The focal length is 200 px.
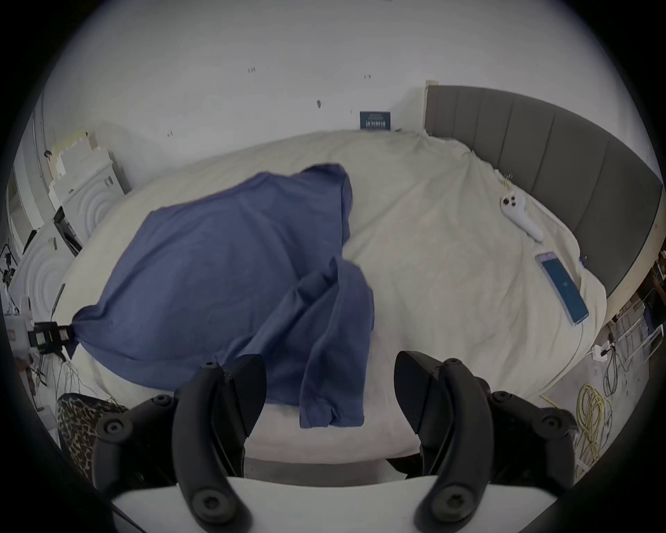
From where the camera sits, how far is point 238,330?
203 mm

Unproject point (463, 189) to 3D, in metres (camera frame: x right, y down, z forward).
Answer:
(0.292, -0.173, 0.359)

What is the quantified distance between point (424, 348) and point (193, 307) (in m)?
0.29

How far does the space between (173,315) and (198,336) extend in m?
0.06

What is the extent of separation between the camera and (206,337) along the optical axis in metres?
0.20

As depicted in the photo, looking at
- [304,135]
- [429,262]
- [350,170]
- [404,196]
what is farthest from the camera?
[304,135]

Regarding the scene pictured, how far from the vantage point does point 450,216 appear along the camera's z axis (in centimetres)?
30.7

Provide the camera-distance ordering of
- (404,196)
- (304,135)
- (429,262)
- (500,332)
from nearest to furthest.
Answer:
(500,332) < (429,262) < (404,196) < (304,135)

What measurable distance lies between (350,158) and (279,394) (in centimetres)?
57.5

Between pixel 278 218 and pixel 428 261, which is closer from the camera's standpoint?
pixel 428 261

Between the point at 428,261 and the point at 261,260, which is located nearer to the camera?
the point at 428,261

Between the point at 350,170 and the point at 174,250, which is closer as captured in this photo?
the point at 174,250

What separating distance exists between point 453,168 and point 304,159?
1.446 ft

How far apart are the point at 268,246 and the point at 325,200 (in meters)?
0.13

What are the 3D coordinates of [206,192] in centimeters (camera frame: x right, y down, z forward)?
(-36.9, -21.8, 47.3)

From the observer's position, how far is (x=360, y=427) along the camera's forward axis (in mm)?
137

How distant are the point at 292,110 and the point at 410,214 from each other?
1.00 metres

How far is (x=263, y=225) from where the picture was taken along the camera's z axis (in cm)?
31.5

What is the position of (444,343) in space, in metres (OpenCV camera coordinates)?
(0.116, 0.080, 0.176)

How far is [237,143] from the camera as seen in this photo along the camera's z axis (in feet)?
3.08

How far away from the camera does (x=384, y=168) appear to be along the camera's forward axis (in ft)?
1.48

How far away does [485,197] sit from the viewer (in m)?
0.34

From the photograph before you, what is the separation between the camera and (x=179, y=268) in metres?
0.28
